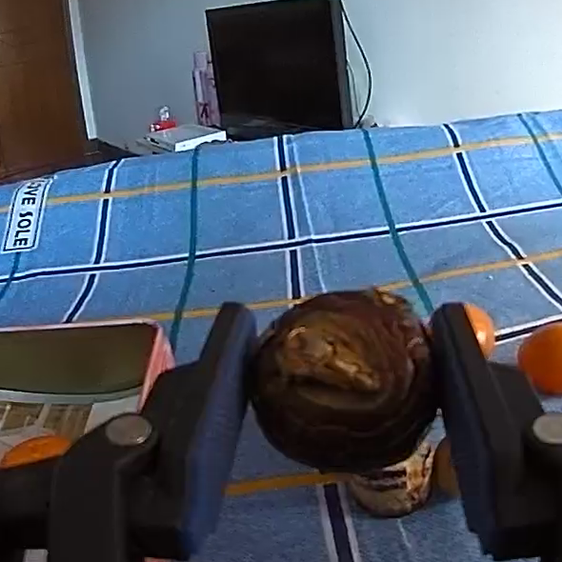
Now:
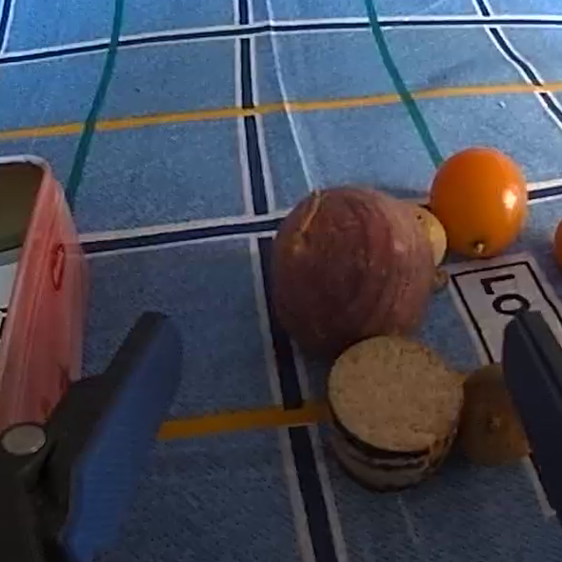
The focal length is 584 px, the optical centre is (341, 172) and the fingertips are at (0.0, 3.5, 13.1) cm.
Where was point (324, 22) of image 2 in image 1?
[353, 233]
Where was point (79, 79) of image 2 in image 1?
[166, 283]
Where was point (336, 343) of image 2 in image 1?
[351, 421]
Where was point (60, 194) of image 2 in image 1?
[168, 348]
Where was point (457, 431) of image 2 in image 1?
[432, 470]
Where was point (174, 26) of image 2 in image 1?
[237, 243]
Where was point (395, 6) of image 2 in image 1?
[409, 214]
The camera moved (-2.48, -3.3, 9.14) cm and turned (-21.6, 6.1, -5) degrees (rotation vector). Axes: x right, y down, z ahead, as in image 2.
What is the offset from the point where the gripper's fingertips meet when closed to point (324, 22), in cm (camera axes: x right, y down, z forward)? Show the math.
Match in image 1: (353, 233)
Lens distortion: small
Corrected for the turn = (353, 233) rotated by (21.6, -6.1, 5) degrees = (294, 6)
Disparity in x = 294 − 324 = -30 px
Pixels from centre = 294 − 341 = -47 px
Depth = (focal length × move right − pixels from centre × move ahead) ÷ disparity = (584 × (-2.48) − (-47) × 9.14) ÷ (-30) = (-1448.32 − (-429.58)) ÷ (-30) = -1018.74 ÷ (-30) = 34.0 cm
Right of the camera ≈ -1.0 cm
Down from the camera ≈ -9.0 cm
From the fingertips = (right, down, depth) − fingertips = (-1.0, -9.0, 34.0) − (0.0, 3.5, 13.1) = (-1.0, -12.5, 20.9) cm
Between the fingers? no
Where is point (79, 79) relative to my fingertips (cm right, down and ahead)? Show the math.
Match in image 1: (166, 283)
Lens distortion: too large to triangulate
Depth by eye ≈ 29.2 cm
Right of the camera ≈ -14.2 cm
Down from the camera ≈ -5.1 cm
From the fingertips = (right, down, depth) − fingertips = (-14.2, -5.1, 29.2) − (0.0, 3.5, 13.1) = (-14.2, -8.6, 16.1) cm
Between the fingers? no
